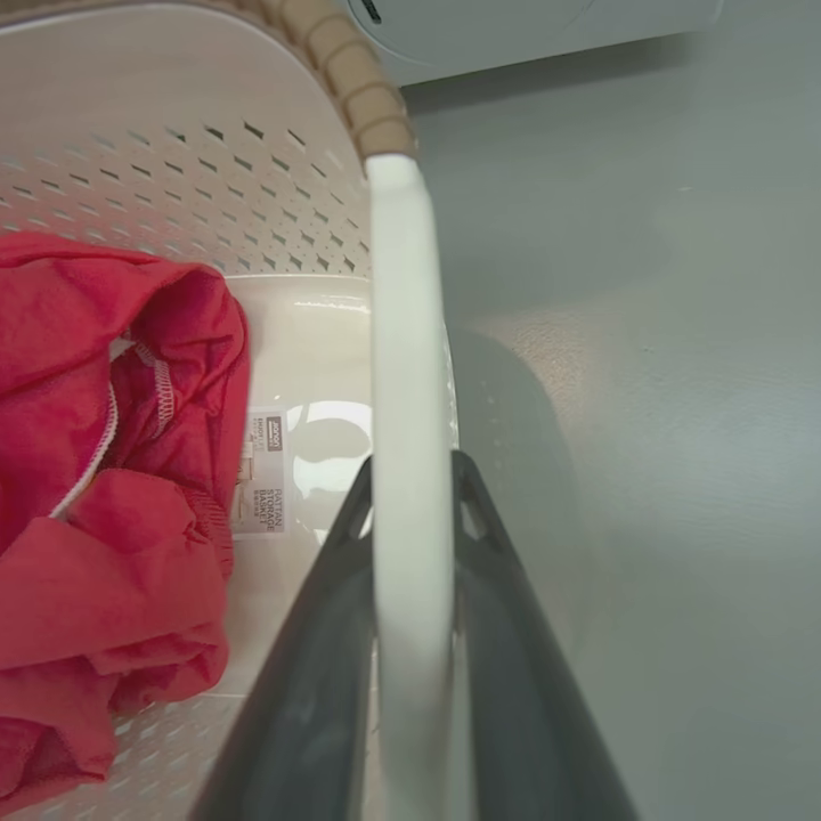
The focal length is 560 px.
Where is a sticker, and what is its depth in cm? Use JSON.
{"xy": [258, 511], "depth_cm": 24.7}
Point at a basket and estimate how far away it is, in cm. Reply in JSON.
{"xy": [181, 129], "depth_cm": 17.8}
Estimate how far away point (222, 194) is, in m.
0.20
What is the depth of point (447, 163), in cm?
24.5
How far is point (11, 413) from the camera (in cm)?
20.0
